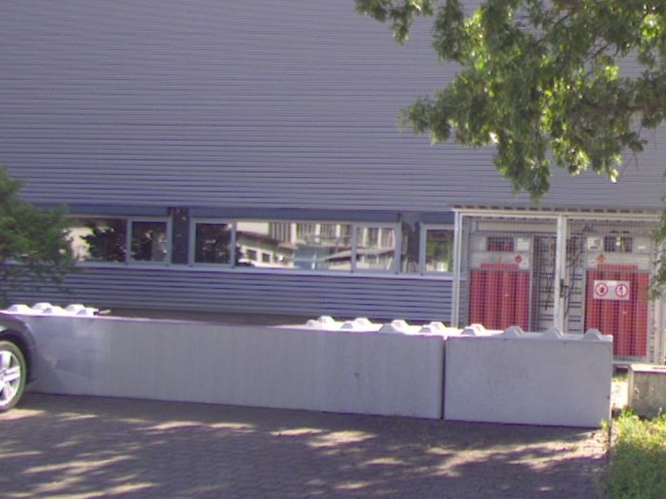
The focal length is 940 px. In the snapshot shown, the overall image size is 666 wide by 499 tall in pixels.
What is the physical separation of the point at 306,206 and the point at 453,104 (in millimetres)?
12208

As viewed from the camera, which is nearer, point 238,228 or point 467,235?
point 467,235

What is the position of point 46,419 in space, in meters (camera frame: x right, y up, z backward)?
(-2.46, -1.44, -8.67)

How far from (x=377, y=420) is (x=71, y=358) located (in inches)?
135

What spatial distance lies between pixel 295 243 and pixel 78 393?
13774 mm

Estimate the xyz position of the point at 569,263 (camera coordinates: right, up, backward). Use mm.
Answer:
(3595, -198, -13819)

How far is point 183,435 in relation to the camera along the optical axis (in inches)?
314

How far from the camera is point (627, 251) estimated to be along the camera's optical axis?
502 inches

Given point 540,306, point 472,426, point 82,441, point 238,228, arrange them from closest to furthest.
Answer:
point 82,441 → point 472,426 → point 540,306 → point 238,228

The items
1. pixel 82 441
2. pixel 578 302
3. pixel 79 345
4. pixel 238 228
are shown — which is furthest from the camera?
pixel 238 228

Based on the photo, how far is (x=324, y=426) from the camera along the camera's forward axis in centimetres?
842

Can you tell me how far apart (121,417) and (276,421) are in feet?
4.52

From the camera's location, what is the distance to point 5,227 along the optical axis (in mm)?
18607

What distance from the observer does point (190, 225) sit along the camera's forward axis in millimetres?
22018

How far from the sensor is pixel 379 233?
25281mm

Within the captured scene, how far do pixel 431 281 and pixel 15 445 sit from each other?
44.3 feet

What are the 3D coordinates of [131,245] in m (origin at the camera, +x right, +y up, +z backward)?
(-5.50, 0.09, -27.48)

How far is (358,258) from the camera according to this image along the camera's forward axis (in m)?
21.0

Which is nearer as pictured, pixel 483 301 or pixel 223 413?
pixel 223 413

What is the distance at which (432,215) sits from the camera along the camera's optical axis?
66.1ft

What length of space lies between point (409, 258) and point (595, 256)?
7.82 meters

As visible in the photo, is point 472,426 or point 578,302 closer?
point 472,426

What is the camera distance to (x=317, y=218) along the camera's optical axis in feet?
69.4
